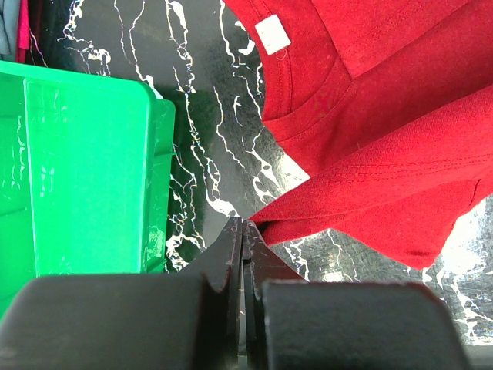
(1) Centring the red cloth at x=379, y=90 horizontally in the frame: does it need to travel right or left?
Solution: left
(2) which way does the small white label need to move to get to the red cloth at x=379, y=90? left or right?
Solution: right
(3) Is the small white label too wide to fit in a gripper that opens to 0.88cm?
Solution: yes
